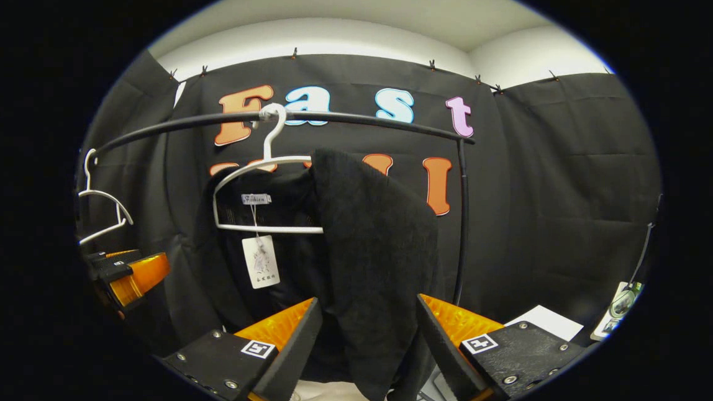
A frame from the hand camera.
Less than 50 cm from the camera: is that where the spot at [499, 103] is? no
Farther one, the spot at [426, 89] or the black garment located at [368, 244]? the spot at [426, 89]
For my depth test, please say which of the spot at [381, 95] and the spot at [295, 187] is the farther object. the spot at [381, 95]
Of the two, the spot at [429, 270] and the spot at [398, 60], which one is farther back? the spot at [398, 60]
Camera distance of the spot at [450, 110]? about 94.9 cm
